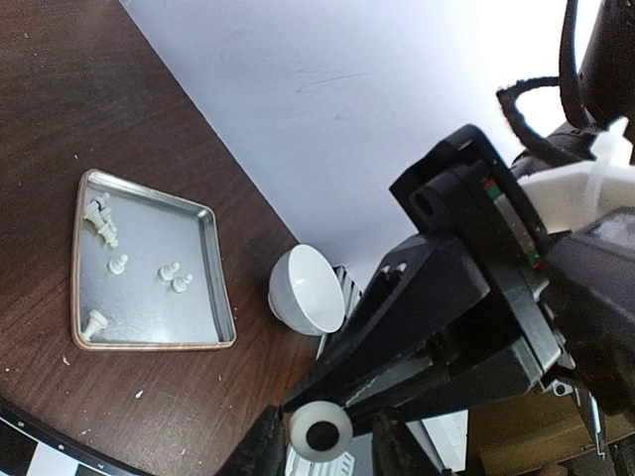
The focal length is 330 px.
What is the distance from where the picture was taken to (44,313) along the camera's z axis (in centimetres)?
18.9

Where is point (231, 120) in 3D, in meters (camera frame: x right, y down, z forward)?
(-0.163, -0.220, 0.534)

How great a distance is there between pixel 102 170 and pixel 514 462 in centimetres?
308.8

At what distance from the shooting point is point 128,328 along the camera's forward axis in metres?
0.25

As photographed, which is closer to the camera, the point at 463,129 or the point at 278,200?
the point at 463,129

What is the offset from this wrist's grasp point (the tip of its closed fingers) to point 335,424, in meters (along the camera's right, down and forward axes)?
(0.002, -0.001, -0.004)

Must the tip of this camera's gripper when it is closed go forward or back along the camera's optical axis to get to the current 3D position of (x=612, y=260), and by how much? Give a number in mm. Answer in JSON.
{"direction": "back", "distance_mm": 59}

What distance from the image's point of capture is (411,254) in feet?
0.35

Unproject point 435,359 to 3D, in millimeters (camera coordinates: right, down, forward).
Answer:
(37, 38, 105)

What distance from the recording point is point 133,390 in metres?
0.23

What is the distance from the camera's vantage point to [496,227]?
3.36 inches

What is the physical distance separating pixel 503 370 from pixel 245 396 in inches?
12.10

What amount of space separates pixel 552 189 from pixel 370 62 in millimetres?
462

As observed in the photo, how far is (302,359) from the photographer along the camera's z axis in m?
0.44

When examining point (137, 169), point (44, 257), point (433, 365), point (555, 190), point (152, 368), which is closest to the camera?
point (555, 190)

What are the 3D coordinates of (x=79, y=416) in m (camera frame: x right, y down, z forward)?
(-0.183, 0.126, 0.180)

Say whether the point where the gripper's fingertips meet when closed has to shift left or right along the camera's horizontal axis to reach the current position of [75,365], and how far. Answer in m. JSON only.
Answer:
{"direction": "left", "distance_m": 0.193}

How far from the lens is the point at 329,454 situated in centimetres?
8.6

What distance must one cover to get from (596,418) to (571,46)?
0.65m

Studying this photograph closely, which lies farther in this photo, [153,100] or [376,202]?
[376,202]

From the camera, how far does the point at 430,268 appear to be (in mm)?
87

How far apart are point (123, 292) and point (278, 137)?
37.2 centimetres

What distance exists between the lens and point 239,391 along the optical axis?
0.33 metres

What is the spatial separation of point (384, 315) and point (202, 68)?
22.34 inches

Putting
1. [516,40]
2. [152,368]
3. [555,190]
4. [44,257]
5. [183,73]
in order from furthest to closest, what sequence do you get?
[183,73] → [516,40] → [152,368] → [44,257] → [555,190]

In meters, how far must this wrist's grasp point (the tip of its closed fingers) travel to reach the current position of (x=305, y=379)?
0.02
